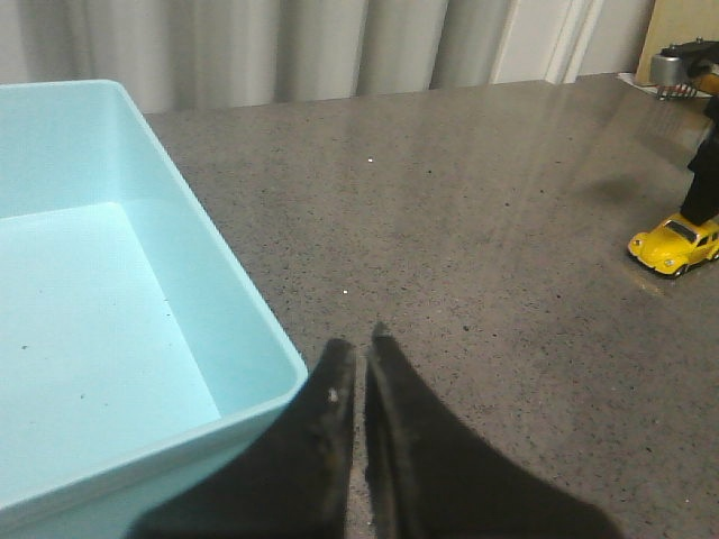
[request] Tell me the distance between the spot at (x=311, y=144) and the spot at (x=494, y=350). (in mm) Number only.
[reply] 312
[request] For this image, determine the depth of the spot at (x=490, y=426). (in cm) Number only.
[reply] 34.1
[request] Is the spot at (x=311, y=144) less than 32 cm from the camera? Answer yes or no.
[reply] No.
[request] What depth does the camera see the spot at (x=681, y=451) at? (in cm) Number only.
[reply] 35.4
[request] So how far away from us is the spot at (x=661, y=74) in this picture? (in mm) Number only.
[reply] 470
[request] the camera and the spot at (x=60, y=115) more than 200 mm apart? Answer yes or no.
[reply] Yes.
